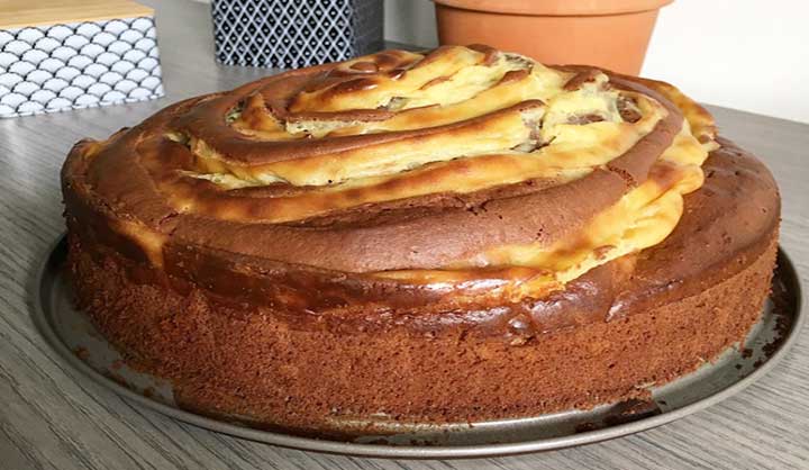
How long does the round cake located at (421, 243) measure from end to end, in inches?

Based on the photo, the length of the round cake located at (421, 243) is estimated at 10 in.

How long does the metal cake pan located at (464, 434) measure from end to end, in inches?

Based on the photo, the length of the metal cake pan located at (464, 434) is estimated at 10 in.

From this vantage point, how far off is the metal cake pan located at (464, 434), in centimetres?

Relative to the camera, the metal cake pan located at (464, 434) sits at a depth of 44 cm.

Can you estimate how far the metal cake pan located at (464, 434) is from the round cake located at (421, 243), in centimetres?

The 3D distance between the round cake located at (421, 243) and the metal cake pan located at (464, 434) comes to 7 cm.

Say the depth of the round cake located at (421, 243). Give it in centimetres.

Seen from the camera, the round cake located at (421, 243) lies at a depth of 44 cm.

